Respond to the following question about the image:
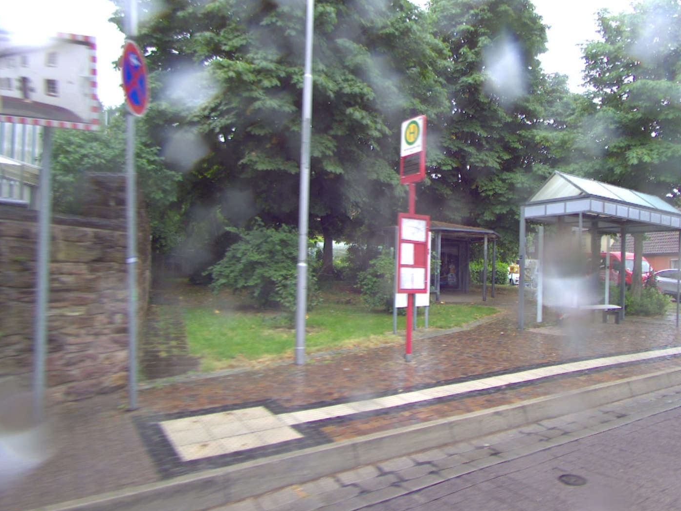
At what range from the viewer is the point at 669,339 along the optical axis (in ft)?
27.3

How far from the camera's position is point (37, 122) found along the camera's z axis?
4.14 metres

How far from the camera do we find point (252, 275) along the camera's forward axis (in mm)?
11214

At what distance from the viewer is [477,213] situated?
20.7 m

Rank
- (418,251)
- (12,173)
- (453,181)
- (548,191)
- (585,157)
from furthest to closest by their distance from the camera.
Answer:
(453,181), (585,157), (12,173), (548,191), (418,251)

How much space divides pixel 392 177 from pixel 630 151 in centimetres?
602

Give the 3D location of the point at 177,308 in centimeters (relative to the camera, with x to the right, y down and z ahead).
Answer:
(-349, 110, 1072)

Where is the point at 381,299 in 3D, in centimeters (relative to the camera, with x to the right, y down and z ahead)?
(110, 111, 1257)

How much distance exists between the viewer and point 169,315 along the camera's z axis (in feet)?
32.6

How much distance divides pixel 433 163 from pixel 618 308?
398 inches

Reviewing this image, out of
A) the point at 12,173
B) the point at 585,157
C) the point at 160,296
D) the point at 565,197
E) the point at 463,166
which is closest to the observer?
the point at 565,197

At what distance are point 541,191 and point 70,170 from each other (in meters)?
10.8

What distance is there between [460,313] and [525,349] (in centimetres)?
442

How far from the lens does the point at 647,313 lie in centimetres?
1294

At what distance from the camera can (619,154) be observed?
40.8ft

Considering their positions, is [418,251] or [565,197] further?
[565,197]

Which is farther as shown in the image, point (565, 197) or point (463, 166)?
point (463, 166)

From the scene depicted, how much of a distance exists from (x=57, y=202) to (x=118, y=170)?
13.1ft

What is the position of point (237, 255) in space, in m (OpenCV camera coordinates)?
(-2.41, 0.01, 11.61)

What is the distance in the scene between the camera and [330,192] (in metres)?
16.5

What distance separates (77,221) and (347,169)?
743 cm

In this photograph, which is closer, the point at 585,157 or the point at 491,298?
the point at 585,157

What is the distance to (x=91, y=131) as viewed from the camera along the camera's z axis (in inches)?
165
